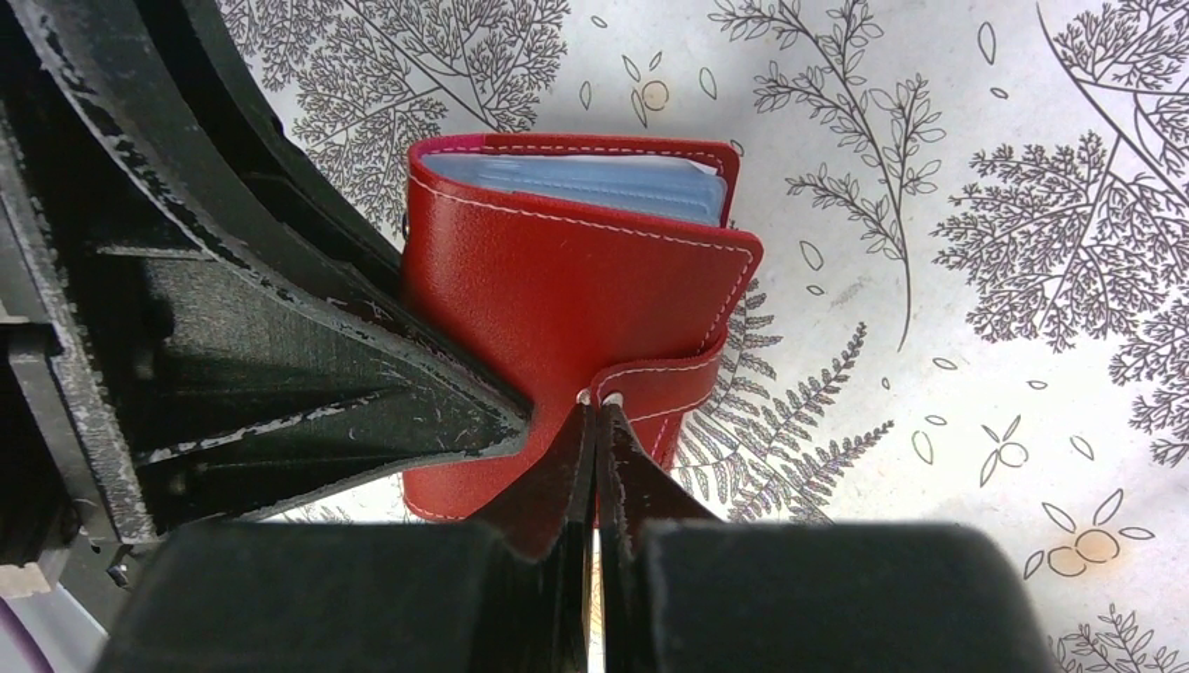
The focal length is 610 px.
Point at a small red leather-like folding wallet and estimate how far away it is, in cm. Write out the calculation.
Location: (583, 290)
Opposite edges: (438, 326), (727, 326)
Apparent size = 727 − 438 = 289 px
Actual size ≈ 6.6 cm
Depth = focal length × actual size / apparent size = 610 × 6.6 / 289 = 13.9 cm
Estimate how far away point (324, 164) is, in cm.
19.8
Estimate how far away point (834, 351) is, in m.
0.162
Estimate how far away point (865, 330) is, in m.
0.158
